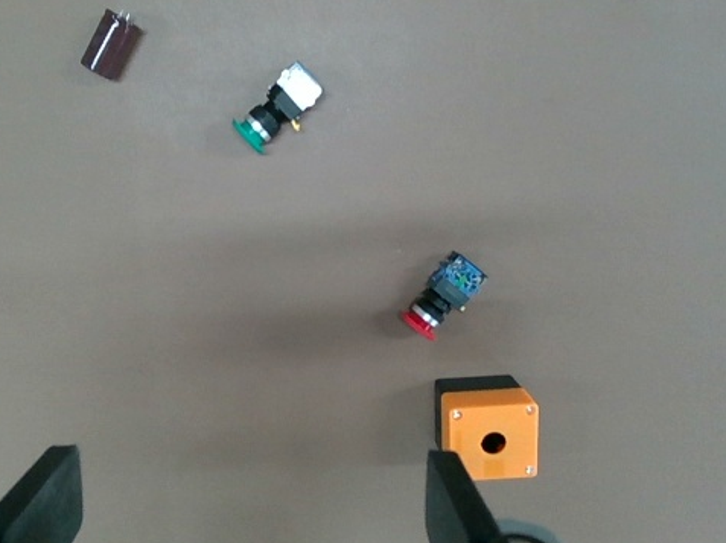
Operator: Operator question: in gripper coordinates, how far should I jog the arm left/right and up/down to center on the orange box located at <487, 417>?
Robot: Right by 178mm / down by 125mm
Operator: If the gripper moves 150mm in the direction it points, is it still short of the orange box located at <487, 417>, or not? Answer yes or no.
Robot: Yes
